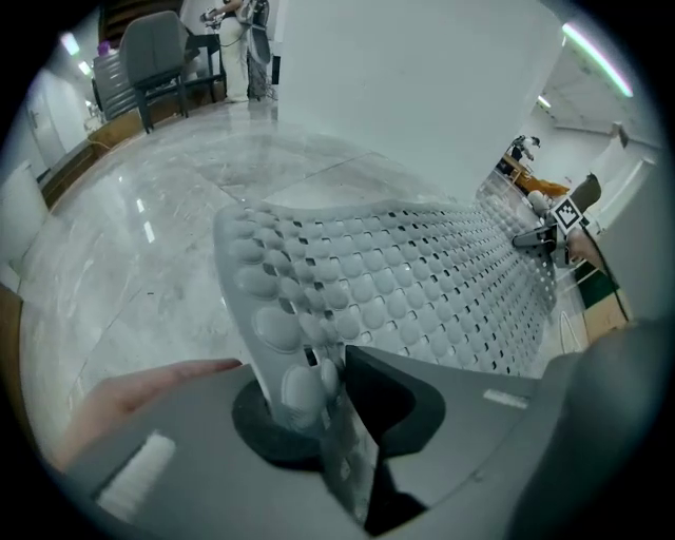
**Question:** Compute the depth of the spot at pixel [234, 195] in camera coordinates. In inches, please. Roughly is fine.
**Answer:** It's about 8 inches away.

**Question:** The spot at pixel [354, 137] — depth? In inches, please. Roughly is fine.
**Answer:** Its depth is about 15 inches.

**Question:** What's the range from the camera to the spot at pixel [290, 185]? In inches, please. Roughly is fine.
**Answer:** I'd say 9 inches.

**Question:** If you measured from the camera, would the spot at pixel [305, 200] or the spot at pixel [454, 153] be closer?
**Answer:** The spot at pixel [305, 200].

